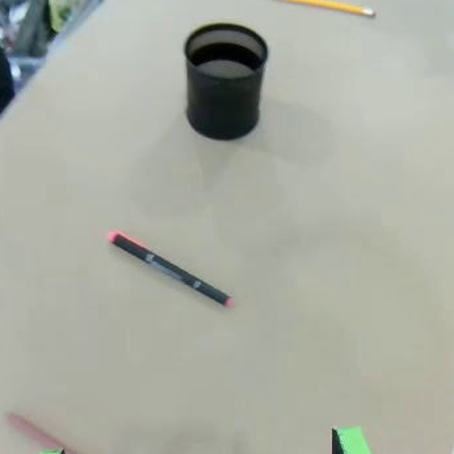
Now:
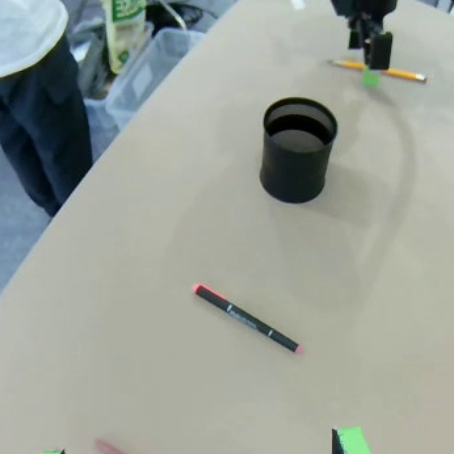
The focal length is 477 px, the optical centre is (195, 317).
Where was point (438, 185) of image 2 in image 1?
[389, 121]
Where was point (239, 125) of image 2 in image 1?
[165, 61]
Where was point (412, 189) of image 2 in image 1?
[359, 125]
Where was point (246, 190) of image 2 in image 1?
[170, 129]
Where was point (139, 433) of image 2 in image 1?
[53, 404]
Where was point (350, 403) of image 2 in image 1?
[291, 363]
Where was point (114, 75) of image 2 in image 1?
[55, 33]
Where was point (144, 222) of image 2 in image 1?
[58, 168]
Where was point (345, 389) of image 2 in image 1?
[285, 346]
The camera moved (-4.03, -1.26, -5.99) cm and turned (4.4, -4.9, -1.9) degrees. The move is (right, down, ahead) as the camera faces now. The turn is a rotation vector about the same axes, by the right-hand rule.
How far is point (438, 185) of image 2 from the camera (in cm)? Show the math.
Same point in image 1: (389, 121)
Lens distortion: too large to triangulate
Depth by eye: about 55.6 cm
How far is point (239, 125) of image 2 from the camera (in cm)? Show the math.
Same point in image 1: (165, 61)
Lens distortion: too large to triangulate
Depth by eye: about 61.2 cm
